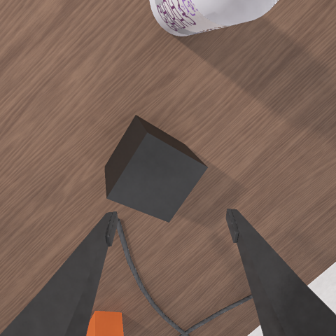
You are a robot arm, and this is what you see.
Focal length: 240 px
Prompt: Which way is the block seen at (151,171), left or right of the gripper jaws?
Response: left

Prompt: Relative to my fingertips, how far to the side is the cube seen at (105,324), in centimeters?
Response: 7.5 to the left

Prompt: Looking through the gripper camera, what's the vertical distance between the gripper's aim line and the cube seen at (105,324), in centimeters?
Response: 18.9 down

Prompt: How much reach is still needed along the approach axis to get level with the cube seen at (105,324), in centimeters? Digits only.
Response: 4.2

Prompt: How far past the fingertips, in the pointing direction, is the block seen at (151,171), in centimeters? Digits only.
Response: 3.4

